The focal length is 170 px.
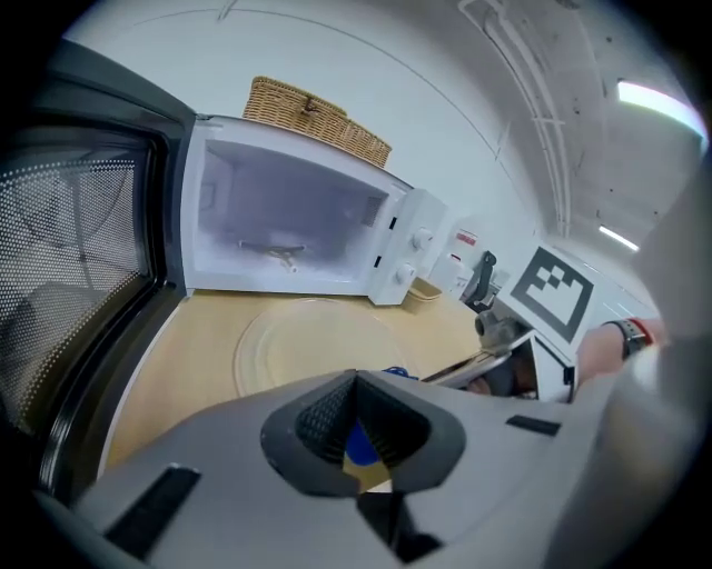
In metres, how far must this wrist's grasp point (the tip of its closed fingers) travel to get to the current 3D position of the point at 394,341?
0.20

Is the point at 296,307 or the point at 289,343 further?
the point at 296,307

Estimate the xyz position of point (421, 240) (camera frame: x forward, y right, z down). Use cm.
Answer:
(29.2, 12.2, -8.7)

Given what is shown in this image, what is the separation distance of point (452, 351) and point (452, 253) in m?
1.51

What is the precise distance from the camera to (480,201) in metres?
1.45

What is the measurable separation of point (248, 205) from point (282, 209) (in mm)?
95

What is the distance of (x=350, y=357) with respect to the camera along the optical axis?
226mm

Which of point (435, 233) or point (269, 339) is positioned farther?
point (435, 233)

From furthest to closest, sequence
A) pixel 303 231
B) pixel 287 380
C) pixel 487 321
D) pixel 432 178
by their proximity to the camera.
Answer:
pixel 432 178 > pixel 303 231 > pixel 287 380 > pixel 487 321

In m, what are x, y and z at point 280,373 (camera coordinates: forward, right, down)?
(0.168, -0.083, 0.097)

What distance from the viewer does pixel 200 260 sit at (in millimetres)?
201

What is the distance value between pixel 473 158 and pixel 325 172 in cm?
185.3

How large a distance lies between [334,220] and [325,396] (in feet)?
1.45

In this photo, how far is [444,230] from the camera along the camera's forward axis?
1.47 metres

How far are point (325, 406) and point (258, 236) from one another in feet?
1.52

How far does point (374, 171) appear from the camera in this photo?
9.12 inches

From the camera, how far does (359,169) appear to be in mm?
221

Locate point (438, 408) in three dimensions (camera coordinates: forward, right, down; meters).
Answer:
(0.059, 0.036, 0.052)

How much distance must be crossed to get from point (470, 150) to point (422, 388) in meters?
1.99

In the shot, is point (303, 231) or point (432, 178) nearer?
point (303, 231)

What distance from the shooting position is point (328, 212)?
480mm

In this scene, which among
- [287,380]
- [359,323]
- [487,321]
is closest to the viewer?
[487,321]

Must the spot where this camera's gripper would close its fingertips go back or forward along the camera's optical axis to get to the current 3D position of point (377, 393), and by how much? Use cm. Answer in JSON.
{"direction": "back", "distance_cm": 2.8}

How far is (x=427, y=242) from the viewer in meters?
0.29

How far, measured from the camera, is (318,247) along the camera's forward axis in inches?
19.43

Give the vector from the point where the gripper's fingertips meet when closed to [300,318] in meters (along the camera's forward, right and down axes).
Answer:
(0.151, -0.094, -0.004)

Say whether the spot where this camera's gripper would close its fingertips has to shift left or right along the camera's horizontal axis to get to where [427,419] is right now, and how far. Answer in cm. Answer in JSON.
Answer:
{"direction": "right", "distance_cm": 2.1}
